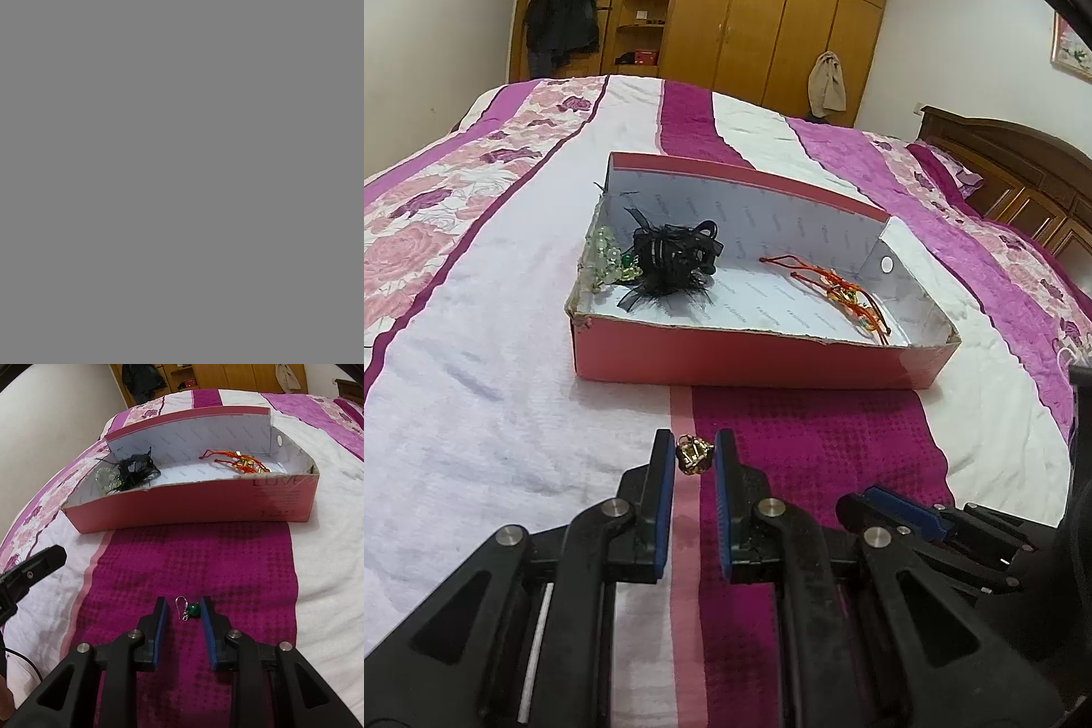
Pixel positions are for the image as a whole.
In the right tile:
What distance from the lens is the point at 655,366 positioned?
0.567 feet

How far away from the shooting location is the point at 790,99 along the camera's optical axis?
6.470 ft

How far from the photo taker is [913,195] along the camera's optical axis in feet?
3.161

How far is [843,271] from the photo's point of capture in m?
0.342

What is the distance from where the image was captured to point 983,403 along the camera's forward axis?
251 mm

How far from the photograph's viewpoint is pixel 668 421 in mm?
172

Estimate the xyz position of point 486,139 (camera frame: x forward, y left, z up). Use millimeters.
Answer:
(479, 498, 482)

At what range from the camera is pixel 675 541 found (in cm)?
13.2

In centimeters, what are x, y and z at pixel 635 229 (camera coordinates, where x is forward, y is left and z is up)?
(24.8, 7.1, 10.5)

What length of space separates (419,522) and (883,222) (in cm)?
41.0

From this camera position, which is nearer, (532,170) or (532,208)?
(532,208)

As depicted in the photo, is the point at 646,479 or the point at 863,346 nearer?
the point at 646,479

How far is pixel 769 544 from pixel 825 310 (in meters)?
0.237

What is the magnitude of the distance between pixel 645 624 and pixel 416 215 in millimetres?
433

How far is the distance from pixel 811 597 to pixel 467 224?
37.5 cm

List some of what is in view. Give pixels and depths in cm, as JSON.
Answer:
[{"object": "small gold ornament", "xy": [694, 455], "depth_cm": 11.9}, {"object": "black ribbon-and-feather hairpiece", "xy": [670, 258], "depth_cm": 23.1}, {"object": "pink cardboard box", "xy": [753, 365], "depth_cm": 18.1}, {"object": "bedspread", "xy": [473, 391], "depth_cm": 14.6}]

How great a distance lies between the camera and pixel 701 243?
0.234m

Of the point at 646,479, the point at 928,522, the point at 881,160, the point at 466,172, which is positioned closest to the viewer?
the point at 646,479
